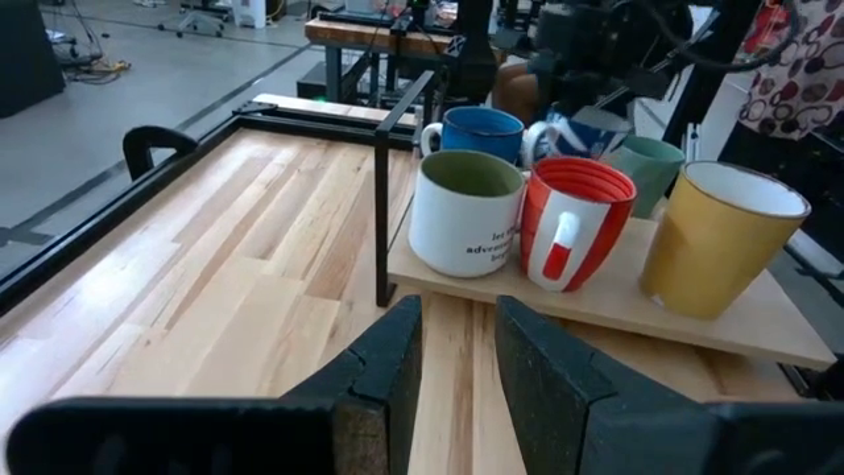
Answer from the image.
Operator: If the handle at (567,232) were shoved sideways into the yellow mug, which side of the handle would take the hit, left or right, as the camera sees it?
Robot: Right
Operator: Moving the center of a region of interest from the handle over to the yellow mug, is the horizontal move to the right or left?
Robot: Right
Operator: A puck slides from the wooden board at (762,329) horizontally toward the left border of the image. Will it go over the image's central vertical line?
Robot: Yes
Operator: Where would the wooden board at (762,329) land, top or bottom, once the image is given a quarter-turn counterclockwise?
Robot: Top
